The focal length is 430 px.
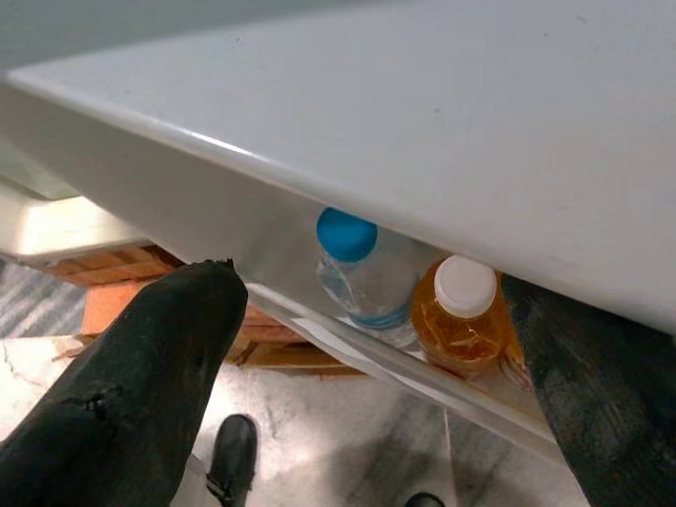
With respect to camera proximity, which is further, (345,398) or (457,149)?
(345,398)

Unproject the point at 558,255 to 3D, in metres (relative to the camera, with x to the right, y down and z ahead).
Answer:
(0.032, 0.001, 0.061)

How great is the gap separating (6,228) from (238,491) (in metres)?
0.51

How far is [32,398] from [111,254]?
0.42m

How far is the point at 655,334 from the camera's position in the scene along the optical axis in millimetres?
61

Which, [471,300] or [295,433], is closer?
[471,300]

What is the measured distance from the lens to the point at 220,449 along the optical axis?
26.57 inches

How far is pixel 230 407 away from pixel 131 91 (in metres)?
0.70

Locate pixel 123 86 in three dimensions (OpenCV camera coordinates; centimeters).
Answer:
(-4.8, -3.6, 9.5)

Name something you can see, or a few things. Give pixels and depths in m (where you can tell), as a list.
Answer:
- blue-capped water bottle (364,277)
- white-capped orange juice bottle (461,317): 0.216 m

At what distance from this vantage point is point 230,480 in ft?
2.10

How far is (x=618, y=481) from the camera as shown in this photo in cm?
6.1

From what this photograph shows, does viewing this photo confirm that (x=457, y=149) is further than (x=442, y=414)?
No

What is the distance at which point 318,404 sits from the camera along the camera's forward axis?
681mm

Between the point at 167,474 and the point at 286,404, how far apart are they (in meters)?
0.67

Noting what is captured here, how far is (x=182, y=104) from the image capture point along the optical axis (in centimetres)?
8.8

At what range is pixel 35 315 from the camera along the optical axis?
866 mm

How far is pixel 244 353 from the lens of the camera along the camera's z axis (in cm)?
70.0
